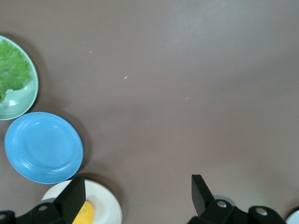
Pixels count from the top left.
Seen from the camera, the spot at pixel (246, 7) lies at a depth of 39.7 cm.
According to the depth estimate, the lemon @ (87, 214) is 47.2 cm from the camera.
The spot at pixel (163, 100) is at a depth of 45.0 cm.
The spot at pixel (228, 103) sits 45.0 cm from the camera.
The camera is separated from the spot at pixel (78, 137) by 45.6 cm.
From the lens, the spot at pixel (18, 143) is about 45.8 cm away.
